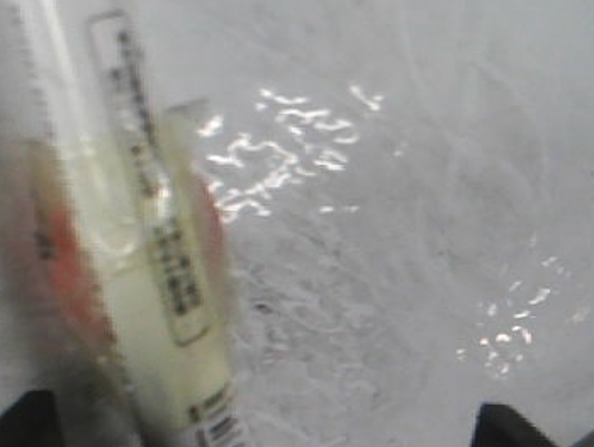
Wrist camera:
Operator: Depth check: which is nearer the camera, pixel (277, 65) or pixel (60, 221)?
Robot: Pixel (60, 221).
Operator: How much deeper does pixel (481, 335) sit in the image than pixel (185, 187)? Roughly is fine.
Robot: 95 mm.
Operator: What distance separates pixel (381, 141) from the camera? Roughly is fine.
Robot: 179 mm.
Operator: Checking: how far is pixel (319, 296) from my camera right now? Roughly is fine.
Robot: 169 mm.
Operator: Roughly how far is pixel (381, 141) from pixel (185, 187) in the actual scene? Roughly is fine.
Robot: 78 mm.
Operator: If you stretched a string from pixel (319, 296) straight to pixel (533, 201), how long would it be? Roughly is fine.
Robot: 78 mm.
